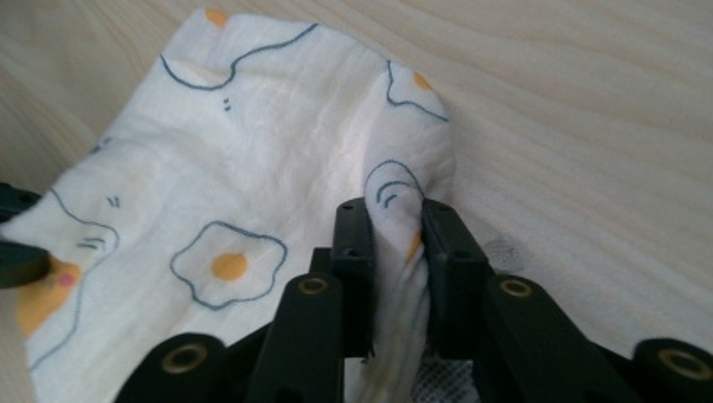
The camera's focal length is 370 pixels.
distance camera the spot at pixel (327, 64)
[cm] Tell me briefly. Around 11.0 cm.
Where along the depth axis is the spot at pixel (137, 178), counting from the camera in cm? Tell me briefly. Roughly 10.8 cm from the viewpoint.
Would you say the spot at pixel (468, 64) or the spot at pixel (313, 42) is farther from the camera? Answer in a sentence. It would be the spot at pixel (468, 64).
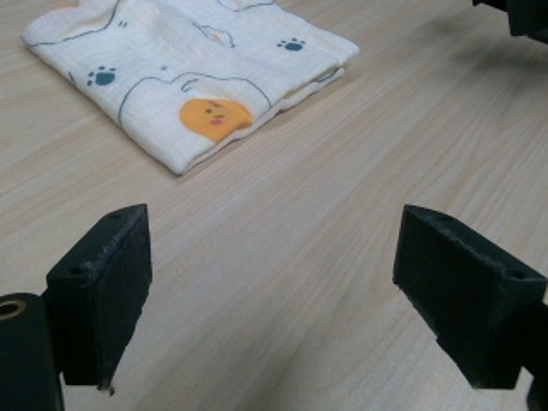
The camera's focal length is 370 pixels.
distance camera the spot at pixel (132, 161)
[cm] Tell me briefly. Around 17.0 cm.
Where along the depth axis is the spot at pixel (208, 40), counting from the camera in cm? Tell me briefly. Roughly 21.6 cm from the viewpoint.
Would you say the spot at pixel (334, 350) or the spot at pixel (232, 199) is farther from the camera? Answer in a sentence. It would be the spot at pixel (232, 199).
